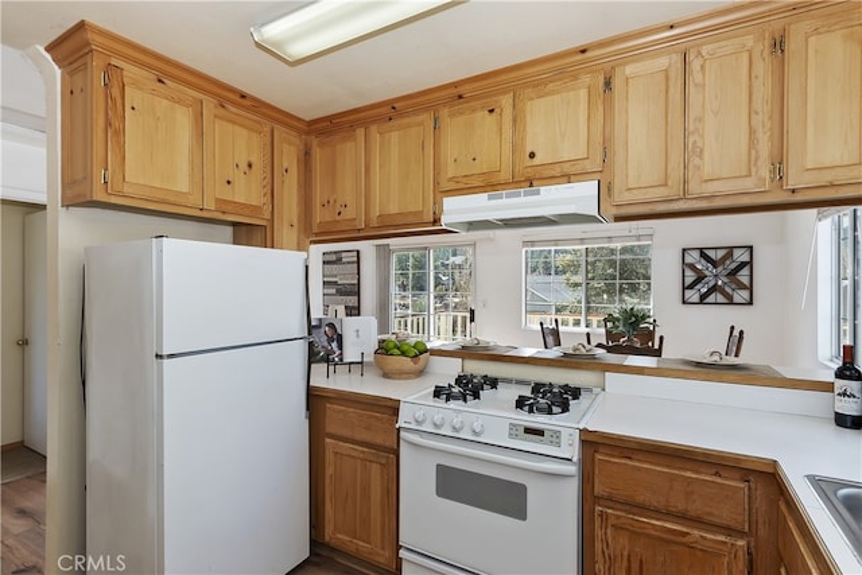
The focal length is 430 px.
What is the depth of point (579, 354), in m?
2.258
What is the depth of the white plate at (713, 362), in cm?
195.7
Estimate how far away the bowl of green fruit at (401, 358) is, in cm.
238.7
